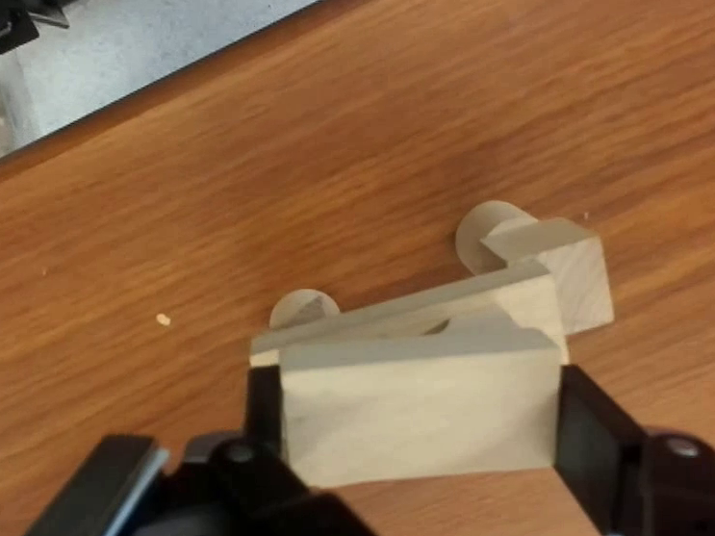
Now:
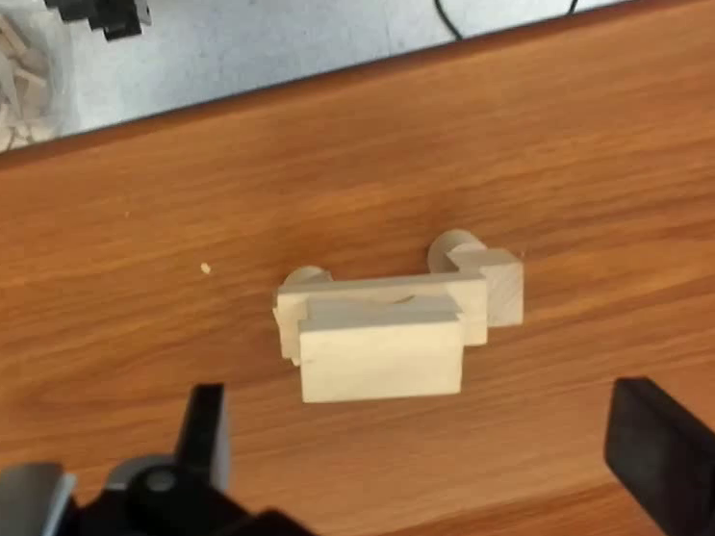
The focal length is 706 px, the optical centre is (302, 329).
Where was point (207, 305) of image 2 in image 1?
[177, 366]
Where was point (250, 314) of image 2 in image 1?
[236, 366]
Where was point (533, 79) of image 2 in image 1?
out of view
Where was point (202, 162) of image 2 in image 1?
[125, 182]
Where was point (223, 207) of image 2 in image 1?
[167, 236]
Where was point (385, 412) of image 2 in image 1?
hidden
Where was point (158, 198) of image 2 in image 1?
[79, 242]
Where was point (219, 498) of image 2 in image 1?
on the gripper
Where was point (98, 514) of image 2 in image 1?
on the gripper
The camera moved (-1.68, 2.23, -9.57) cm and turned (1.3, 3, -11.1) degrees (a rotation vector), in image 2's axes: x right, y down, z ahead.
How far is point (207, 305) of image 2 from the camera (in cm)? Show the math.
Match in image 1: (177, 366)
Lens distortion: small
Without the rotation = (177, 366) rotated by (-1.3, -3, 11.1) degrees = (132, 354)
Shift in x = 132 - 207 = -75 px
Pixels from centre = 132 - 302 = -170 px
Depth = (focal length * move right - pixels from centre * move ahead) / shift = (706 * (-1.68) - (-170) * (-9.57)) / (-75) = (-1186.08 - 1626.9) / (-75) = -2812.98 / (-75) = 37.5 cm
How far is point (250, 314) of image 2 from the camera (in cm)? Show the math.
Match in image 1: (236, 366)
Lens distortion: small
Without the rotation = (236, 366) rotated by (-1.3, -3, 11.1) degrees = (191, 365)
Shift in x = 191 - 250 = -59 px
Pixels from centre = 191 - 302 = -111 px
Depth = (focal length * move right - pixels from centre * move ahead) / shift = (706 * (-1.68) - (-111) * (-9.57)) / (-59) = (-1186.08 - 1062.27) / (-59) = -2248.35 / (-59) = 38.1 cm
